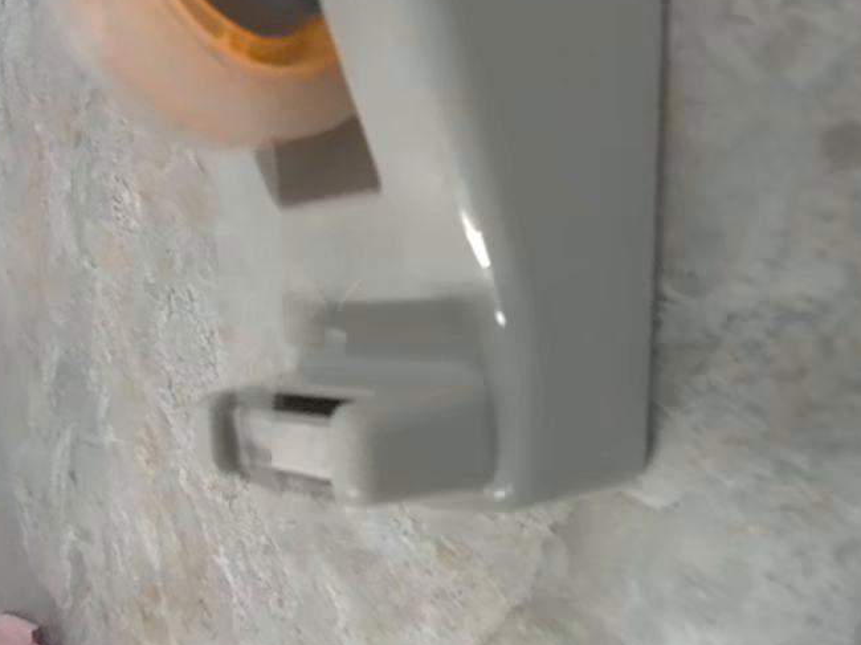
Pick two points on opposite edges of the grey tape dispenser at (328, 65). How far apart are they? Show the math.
Real span: about 6.8 cm
Endpoints: (86, 65), (664, 65)
Apparent span = 664 - 86 = 578 px
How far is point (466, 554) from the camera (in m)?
0.152
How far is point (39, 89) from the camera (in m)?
0.255
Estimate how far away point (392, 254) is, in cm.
11.0
